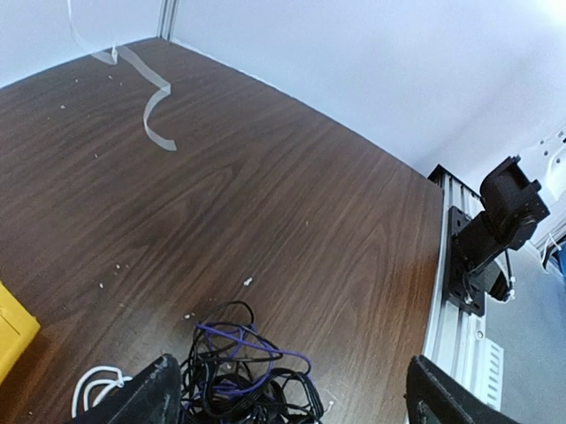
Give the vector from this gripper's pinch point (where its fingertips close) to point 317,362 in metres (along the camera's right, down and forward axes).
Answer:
(0.021, 0.062, 0.129)

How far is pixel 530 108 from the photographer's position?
374 mm

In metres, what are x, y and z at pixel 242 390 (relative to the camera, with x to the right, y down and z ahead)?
(-0.030, 0.107, 0.164)

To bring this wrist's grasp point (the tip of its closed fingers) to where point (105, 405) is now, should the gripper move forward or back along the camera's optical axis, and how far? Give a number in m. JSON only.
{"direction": "back", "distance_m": 0.037}

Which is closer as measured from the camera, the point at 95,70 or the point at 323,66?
the point at 95,70

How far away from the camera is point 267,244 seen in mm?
285

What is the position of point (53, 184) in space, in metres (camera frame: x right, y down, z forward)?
(-0.245, -0.038, 0.239)

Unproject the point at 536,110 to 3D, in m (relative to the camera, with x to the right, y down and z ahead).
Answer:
(0.427, -0.191, 0.371)

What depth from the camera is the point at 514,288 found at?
14.58 inches

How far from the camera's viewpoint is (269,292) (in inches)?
9.87

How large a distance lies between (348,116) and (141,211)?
17.15 inches

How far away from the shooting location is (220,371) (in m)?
0.193

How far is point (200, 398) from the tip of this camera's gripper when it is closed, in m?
0.104

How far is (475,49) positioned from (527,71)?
100 mm

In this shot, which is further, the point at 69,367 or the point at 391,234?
the point at 391,234

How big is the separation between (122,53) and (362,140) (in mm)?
495

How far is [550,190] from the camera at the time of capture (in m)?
0.238

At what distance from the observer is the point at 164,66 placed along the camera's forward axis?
46.3cm

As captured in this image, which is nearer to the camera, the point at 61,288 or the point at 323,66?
the point at 61,288

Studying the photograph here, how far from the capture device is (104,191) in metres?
0.257

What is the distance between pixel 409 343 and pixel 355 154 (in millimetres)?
297

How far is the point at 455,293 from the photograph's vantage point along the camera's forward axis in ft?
1.033

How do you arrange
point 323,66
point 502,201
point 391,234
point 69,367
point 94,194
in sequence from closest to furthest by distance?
point 69,367, point 94,194, point 502,201, point 391,234, point 323,66

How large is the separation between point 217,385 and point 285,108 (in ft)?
1.423

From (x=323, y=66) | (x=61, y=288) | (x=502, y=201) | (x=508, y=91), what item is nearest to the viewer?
(x=61, y=288)

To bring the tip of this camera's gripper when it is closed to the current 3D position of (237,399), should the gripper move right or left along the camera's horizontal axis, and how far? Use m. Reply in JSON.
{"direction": "left", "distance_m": 0.034}

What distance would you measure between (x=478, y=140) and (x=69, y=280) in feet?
2.030
